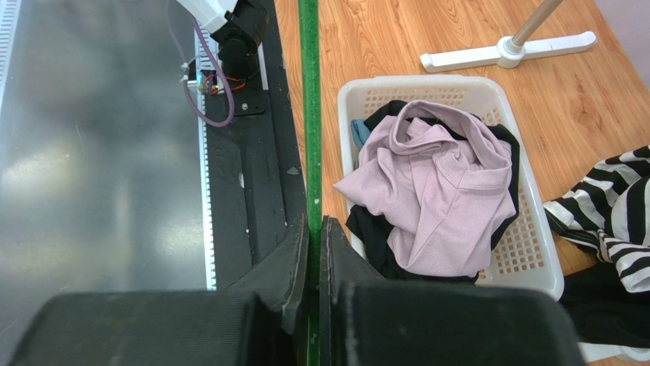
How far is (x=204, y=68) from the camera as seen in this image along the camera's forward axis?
0.655 metres

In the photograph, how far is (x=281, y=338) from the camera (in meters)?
0.053

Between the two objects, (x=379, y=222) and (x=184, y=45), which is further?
(x=184, y=45)

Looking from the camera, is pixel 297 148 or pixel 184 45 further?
pixel 184 45

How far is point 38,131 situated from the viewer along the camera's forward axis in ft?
1.940

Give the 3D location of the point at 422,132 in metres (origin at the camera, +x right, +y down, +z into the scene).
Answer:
(0.132, -0.068, 0.490)

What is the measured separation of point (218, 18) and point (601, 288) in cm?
65.2

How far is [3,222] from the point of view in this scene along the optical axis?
53.2 cm

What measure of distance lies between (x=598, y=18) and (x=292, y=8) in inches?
26.18

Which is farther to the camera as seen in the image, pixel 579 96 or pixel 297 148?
pixel 579 96

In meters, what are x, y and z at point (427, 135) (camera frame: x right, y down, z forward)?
(0.134, -0.062, 0.468)

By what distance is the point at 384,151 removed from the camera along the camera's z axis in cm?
48.4

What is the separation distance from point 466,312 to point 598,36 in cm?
98.0

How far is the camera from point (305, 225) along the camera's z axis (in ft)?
0.409

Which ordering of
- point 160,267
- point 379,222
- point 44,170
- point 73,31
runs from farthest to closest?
point 73,31 → point 44,170 → point 160,267 → point 379,222

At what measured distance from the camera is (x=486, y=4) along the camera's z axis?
0.777 metres

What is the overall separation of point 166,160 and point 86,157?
133 mm

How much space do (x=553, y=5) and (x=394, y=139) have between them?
386 millimetres

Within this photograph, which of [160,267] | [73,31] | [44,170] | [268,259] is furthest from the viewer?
[73,31]

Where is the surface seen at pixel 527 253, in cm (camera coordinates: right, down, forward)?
(27.9, 9.7, 49.8)

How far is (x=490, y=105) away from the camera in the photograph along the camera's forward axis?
57.2 cm

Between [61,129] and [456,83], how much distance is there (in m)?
0.667

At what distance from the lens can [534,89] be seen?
2.303ft
